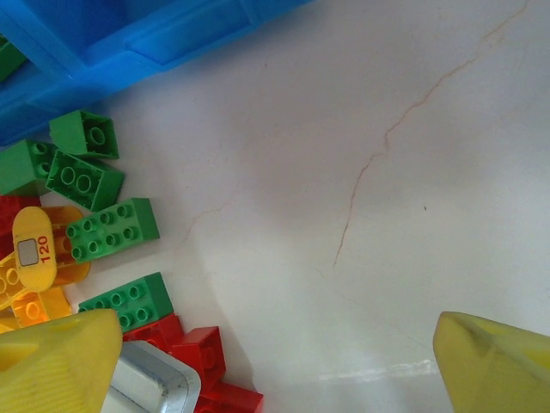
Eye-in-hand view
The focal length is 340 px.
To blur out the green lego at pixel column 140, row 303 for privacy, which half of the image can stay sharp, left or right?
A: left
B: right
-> B
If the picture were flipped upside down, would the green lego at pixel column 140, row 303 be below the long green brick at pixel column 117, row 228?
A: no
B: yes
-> A
